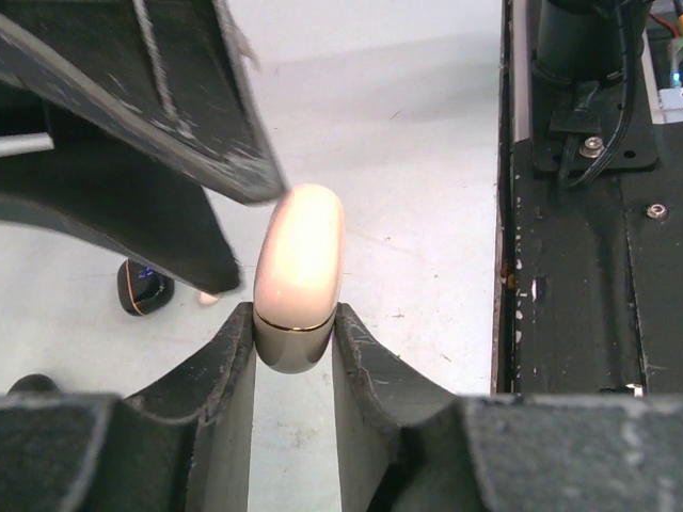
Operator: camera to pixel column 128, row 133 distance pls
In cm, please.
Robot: 11.4 centimeters
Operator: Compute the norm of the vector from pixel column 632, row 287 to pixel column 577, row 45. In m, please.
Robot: 0.158 meters
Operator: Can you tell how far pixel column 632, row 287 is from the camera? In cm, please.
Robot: 26.9 centimeters
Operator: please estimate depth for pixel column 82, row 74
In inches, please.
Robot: 4.3 inches
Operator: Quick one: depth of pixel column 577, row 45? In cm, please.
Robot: 30.6 centimeters
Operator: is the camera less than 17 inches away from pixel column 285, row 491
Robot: yes
